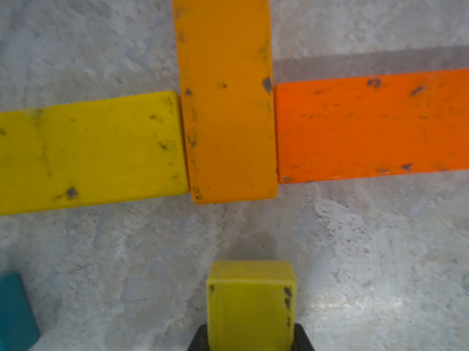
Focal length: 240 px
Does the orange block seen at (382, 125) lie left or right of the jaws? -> right
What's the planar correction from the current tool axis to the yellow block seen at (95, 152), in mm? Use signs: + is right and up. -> -47, 66
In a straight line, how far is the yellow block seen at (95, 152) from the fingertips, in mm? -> 81
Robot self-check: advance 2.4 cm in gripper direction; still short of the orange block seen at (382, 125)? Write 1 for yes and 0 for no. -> 0
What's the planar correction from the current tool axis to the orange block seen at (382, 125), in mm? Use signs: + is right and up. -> 40, 73
